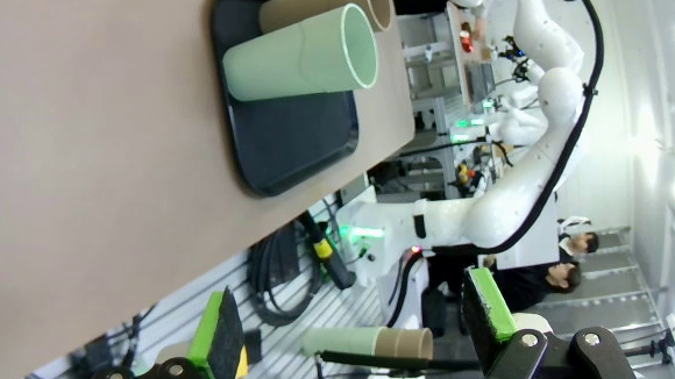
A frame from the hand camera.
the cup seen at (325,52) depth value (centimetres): 39.3
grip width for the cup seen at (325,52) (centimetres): 7.1
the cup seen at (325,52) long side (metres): 0.168
